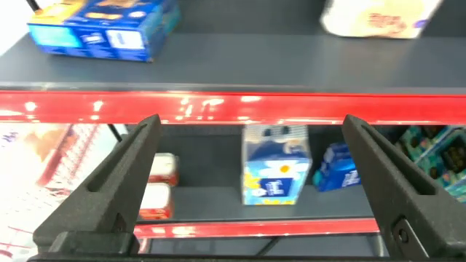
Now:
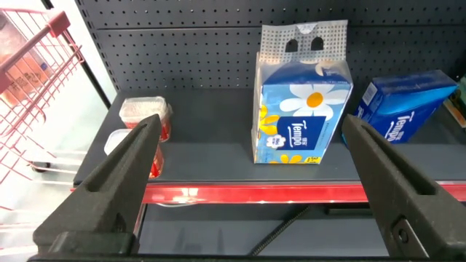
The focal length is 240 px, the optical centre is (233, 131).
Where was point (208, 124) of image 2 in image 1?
[207, 169]
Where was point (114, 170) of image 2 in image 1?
on the gripper
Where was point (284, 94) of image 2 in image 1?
[263, 166]
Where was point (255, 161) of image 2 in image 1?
[244, 203]
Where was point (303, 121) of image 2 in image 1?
[278, 180]
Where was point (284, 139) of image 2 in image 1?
[265, 190]
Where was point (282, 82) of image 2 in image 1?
[261, 158]
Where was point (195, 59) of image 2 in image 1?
hidden
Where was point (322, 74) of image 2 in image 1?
[289, 152]
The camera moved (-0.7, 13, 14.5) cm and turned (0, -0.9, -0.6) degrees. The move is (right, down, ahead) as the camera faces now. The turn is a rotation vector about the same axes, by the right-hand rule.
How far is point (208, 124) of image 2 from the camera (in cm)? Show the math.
In image 1: (207, 169)
Lens distortion: small
Corrected for the turn = (207, 169) rotated by (0, 0.9, 0.6) degrees = (210, 169)
Disparity in y = 169 - 124 = 45 px
Pixels from centre = 169 - 131 = 38 px
Depth = (focal length · move down - pixels from centre · move ahead) / disparity = (240 · 13 - 38 · 14.5) / 45 = (3120 - 551) / 45 = 2569 / 45 = 57.1 cm
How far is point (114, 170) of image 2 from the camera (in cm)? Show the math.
In image 1: it moves with the camera, so can't triangulate
Depth ≈ 9.0 cm
